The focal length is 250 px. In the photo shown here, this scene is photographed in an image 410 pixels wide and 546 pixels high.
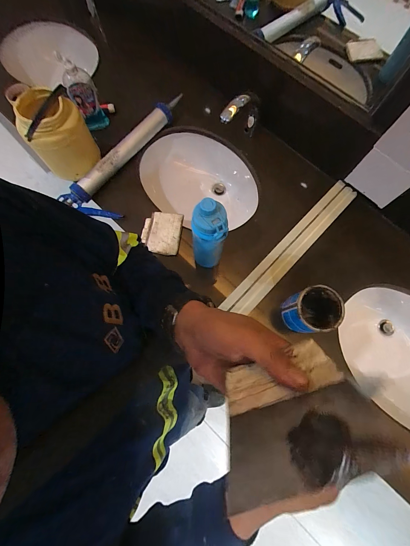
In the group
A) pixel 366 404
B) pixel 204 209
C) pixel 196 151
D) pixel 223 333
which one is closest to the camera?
pixel 366 404

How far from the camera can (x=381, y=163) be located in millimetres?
559

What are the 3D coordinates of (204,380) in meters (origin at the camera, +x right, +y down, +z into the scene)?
(-0.001, 0.604, 1.399)

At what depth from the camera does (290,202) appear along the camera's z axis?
804mm

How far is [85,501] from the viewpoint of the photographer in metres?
0.21

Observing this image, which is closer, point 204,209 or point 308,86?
point 204,209

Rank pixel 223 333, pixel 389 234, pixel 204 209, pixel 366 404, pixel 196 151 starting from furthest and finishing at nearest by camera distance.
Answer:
pixel 196 151
pixel 389 234
pixel 204 209
pixel 223 333
pixel 366 404

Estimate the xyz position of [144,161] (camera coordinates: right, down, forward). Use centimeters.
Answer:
(-23.0, -42.3, 95.0)

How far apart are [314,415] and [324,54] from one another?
1366 mm

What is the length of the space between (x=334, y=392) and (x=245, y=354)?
70mm

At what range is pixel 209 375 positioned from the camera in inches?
9.98

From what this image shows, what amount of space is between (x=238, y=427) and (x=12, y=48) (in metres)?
1.47

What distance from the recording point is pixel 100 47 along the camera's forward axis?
1001 mm

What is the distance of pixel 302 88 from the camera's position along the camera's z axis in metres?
0.69

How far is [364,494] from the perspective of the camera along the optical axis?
136.4 centimetres

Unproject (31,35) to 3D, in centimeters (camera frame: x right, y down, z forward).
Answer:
(-68.5, -94.1, 99.0)

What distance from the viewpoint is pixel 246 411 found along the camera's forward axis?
0.641 feet

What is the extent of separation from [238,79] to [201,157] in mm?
276

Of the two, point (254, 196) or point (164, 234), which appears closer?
point (164, 234)

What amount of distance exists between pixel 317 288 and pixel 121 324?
47.7 centimetres

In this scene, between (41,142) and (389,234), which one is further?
(389,234)

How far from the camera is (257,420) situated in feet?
0.61

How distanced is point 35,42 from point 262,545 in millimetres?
2618
